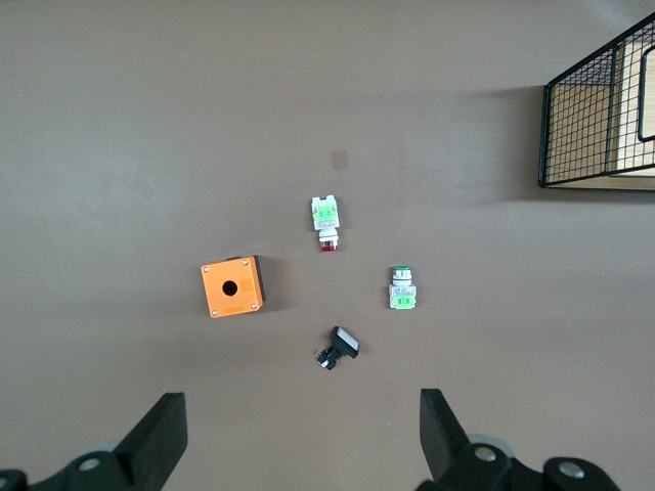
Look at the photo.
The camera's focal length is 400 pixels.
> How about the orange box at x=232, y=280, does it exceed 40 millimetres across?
yes
